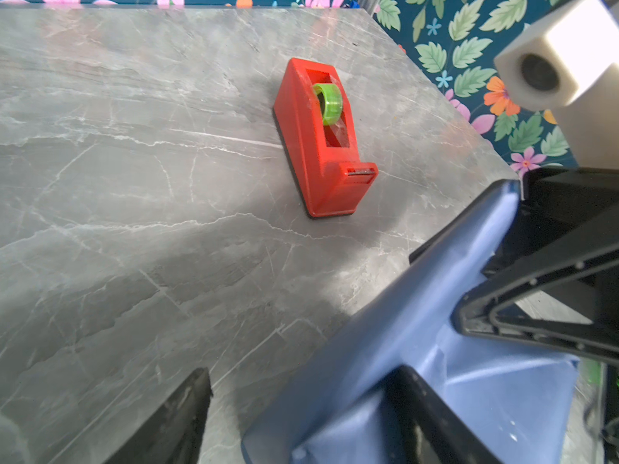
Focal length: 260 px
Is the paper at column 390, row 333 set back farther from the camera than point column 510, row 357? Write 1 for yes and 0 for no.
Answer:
0
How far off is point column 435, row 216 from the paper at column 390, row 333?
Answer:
Close to 329 millimetres.
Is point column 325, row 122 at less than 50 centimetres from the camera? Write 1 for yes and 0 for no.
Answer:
1
